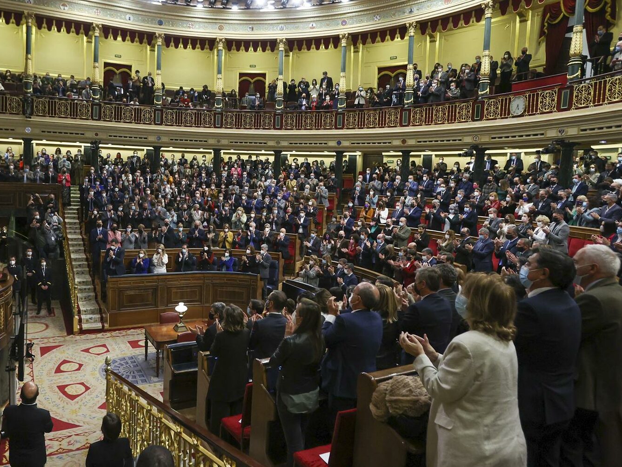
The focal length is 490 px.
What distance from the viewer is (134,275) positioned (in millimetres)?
11341

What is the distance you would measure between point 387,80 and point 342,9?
4096mm

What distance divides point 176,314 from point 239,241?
3.92m

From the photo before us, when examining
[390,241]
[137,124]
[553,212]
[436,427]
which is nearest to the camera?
[436,427]

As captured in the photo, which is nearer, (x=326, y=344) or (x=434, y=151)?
(x=326, y=344)

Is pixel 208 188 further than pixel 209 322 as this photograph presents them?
Yes

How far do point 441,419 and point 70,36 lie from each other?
25.3 meters

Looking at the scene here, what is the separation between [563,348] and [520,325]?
0.23 m

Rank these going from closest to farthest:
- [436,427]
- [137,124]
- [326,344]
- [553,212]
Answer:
[436,427] < [326,344] < [553,212] < [137,124]

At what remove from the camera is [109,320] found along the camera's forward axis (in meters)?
11.0

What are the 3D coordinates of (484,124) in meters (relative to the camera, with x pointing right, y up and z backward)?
(5.45, 3.45, -16.04)

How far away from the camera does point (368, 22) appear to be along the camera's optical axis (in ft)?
68.6

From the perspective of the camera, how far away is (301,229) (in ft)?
47.5

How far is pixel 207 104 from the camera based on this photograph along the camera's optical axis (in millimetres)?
21712

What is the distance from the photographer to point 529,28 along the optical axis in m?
18.7

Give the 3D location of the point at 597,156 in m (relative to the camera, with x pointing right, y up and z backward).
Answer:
(7.28, 1.97, -13.19)

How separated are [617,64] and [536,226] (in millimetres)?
5032

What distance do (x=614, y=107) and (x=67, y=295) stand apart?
46.7 ft

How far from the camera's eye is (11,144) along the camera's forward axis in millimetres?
20356

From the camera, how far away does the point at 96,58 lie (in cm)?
2061

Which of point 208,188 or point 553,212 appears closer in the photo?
point 553,212

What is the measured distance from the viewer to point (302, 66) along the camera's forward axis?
979 inches

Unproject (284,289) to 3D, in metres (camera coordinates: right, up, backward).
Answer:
(-0.57, -1.17, -10.19)
